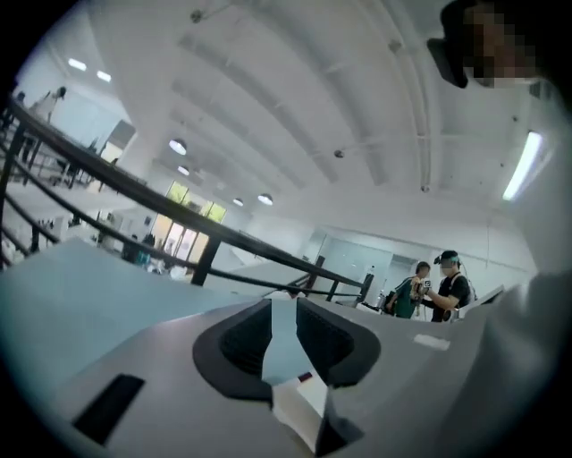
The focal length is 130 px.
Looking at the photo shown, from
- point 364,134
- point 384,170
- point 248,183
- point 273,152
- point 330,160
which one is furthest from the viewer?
point 248,183

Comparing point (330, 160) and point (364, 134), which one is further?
point (330, 160)

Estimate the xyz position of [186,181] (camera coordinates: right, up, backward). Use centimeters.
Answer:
(-508.2, 244.8, -574.3)

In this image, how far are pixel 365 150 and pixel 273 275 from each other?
354.5 centimetres

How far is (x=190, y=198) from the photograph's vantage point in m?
5.939

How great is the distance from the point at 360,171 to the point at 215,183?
22.938 feet

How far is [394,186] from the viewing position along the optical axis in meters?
3.004

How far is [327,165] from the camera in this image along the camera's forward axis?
3.850 meters

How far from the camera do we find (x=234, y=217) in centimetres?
727.8

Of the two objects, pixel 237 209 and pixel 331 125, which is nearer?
pixel 331 125

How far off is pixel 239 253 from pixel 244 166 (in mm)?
4128

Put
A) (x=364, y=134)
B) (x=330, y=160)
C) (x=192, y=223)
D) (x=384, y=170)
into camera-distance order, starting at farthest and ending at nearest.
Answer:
(x=330, y=160) > (x=384, y=170) > (x=364, y=134) > (x=192, y=223)

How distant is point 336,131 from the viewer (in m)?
2.651

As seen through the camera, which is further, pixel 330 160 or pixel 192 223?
pixel 330 160

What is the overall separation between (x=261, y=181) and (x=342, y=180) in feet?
11.763

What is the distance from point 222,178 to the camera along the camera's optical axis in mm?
6511

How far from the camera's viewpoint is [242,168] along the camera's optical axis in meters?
5.497

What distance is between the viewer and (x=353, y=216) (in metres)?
3.631

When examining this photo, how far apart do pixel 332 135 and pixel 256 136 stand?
2388 mm

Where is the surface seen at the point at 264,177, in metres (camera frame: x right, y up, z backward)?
(-0.936, 2.273, -5.677)

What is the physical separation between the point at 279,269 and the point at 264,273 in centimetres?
42.3

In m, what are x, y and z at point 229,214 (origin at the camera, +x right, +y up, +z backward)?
(-3.175, 0.833, -7.159)

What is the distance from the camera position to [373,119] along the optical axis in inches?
74.97
